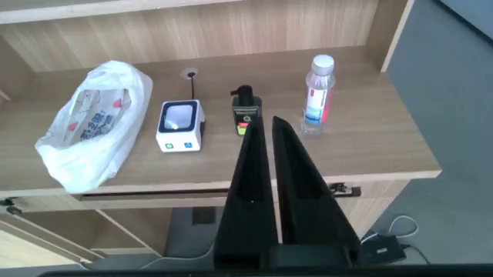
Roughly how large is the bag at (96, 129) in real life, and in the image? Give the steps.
Actual span ≈ 32.6 cm
Opposite edges: (59, 181), (139, 71)
Span in the image = √((139 − 59)² + (181 − 71)²) = 136 px
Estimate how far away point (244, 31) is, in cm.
76.3
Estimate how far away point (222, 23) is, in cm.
74.5
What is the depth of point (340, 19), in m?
0.739
